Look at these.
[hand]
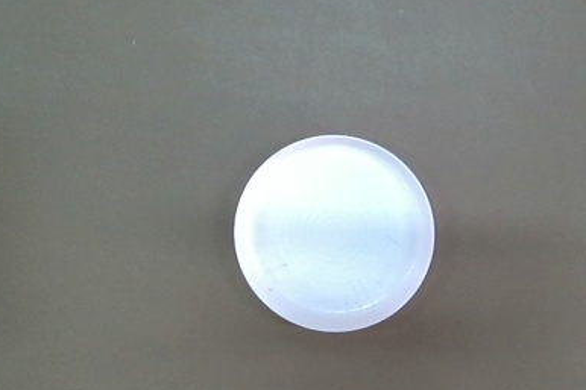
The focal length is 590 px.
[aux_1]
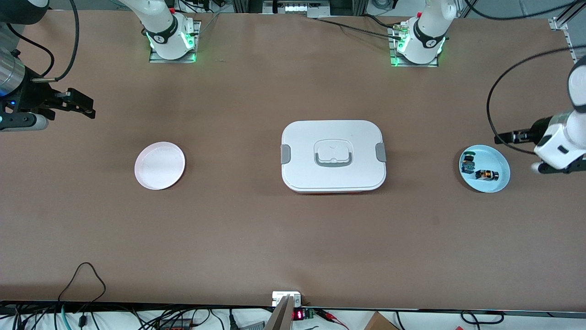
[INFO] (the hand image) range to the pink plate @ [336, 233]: 55.7 cm
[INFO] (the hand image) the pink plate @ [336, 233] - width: 18.6 cm
